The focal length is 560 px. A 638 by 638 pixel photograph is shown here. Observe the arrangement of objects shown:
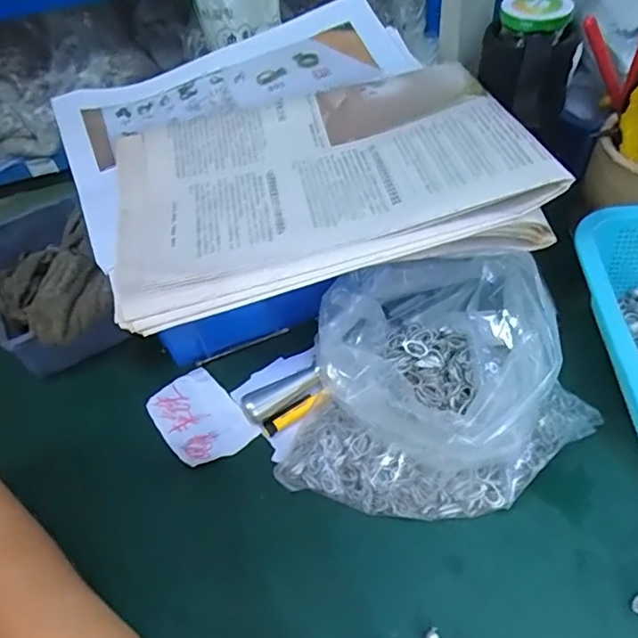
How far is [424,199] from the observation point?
1.142 ft

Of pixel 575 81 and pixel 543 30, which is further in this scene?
pixel 575 81

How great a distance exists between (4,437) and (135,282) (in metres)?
0.166

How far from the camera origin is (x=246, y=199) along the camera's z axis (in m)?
0.380

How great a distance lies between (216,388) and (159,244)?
11.6cm

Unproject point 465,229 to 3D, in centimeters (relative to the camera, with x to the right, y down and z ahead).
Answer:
(8.8, -5.4, 33.6)

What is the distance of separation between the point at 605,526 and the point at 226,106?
1.342ft

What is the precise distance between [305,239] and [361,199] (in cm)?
4.7

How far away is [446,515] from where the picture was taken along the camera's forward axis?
1.096ft

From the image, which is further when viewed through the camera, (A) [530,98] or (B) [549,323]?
(A) [530,98]

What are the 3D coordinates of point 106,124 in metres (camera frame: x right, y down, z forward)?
(-0.181, -0.166, 0.476)

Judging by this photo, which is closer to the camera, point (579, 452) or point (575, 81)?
point (579, 452)

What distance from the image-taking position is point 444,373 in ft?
1.157

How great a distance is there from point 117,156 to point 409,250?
0.260 meters

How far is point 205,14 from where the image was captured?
56.02 inches

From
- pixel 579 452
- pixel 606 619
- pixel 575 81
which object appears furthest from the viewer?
pixel 575 81

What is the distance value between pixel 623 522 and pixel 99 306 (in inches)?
13.97

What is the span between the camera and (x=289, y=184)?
38.6 cm

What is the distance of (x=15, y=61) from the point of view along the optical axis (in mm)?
2388

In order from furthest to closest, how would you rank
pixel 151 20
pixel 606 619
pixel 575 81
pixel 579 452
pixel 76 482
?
pixel 151 20, pixel 575 81, pixel 76 482, pixel 579 452, pixel 606 619

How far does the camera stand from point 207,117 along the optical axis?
17.83 inches

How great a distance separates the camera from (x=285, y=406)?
0.387 metres

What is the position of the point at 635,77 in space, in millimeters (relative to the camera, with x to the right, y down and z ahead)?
(200, -153, 354)
